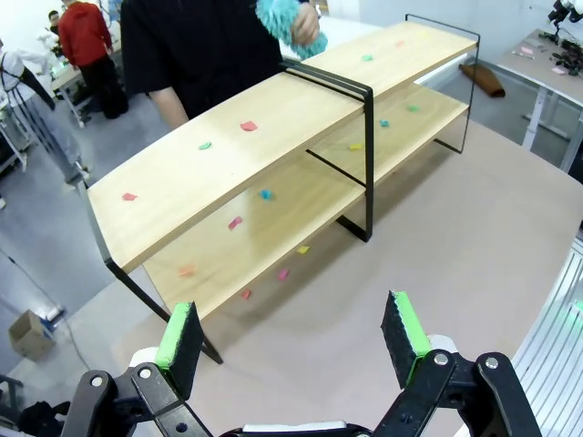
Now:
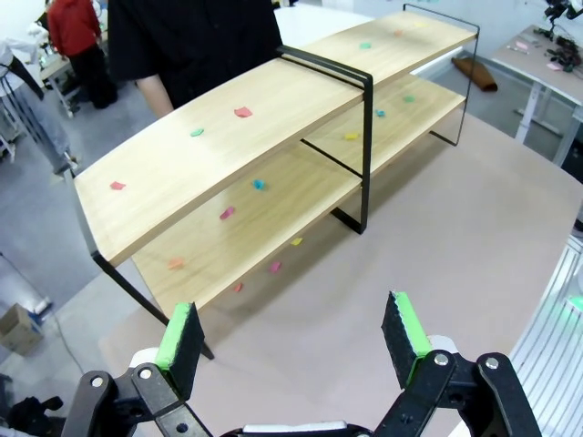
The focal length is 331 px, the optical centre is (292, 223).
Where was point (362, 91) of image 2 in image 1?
[362, 103]
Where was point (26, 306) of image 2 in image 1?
[38, 312]
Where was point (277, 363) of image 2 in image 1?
[284, 368]
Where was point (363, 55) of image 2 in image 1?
[364, 67]
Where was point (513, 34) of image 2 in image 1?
[518, 39]
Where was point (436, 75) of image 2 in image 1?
[445, 81]
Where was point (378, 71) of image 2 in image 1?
[378, 83]
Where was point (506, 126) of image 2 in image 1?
[512, 131]
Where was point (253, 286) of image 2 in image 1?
[261, 293]
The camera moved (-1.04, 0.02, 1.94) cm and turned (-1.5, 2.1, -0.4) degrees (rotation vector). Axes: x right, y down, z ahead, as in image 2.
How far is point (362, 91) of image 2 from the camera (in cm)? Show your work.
Match in image 1: (362, 103)
Lens distortion: too large to triangulate
Estimated depth: about 42.8 cm
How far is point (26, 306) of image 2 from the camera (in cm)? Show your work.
Match in image 1: (38, 312)
Lens distortion: too large to triangulate
Estimated depth: about 165.0 cm
